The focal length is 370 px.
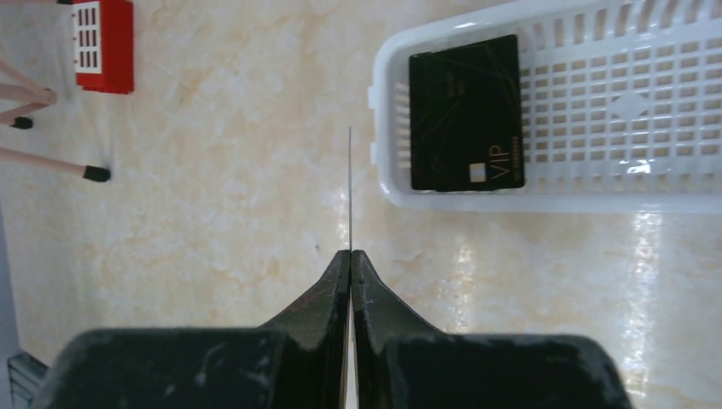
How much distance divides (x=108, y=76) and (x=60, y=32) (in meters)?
0.184

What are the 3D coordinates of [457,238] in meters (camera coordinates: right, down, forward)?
(0.067, 0.022, 0.257)

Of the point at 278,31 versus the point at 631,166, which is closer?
the point at 631,166

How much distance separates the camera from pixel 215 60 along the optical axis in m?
0.354

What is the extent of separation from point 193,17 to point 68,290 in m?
0.489

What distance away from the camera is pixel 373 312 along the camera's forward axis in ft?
0.279

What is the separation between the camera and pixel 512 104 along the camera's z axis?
0.671 ft

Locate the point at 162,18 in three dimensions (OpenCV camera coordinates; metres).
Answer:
(-0.211, -0.200, 0.386)

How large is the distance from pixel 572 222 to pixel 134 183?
0.468 metres

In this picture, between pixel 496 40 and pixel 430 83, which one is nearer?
pixel 496 40

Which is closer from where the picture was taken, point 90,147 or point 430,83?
point 430,83

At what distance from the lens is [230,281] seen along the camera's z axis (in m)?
0.381

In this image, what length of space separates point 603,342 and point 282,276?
25.3 centimetres

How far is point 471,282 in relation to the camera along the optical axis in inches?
10.08

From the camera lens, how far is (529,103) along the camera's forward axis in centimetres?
22.1

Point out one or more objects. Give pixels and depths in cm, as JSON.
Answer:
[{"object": "credit card", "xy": [350, 187], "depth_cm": 29.6}]

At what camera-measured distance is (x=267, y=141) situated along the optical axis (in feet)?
1.093

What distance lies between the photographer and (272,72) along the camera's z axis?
0.321 meters
